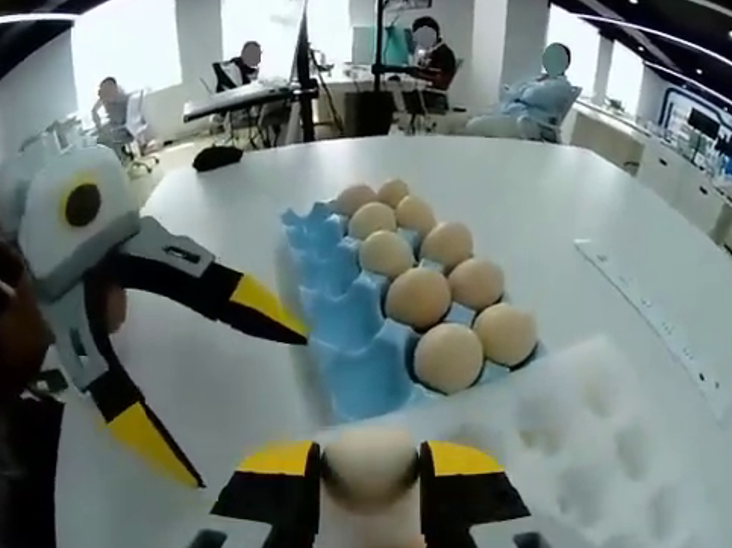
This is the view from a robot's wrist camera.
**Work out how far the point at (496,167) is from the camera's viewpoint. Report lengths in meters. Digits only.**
0.547

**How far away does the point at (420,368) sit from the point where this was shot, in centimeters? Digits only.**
17.7

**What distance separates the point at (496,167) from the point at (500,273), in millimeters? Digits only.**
414

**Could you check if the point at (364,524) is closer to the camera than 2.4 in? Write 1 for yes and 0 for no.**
0

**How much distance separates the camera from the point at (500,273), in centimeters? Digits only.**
21.8

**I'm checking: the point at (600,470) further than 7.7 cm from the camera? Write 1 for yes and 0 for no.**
1

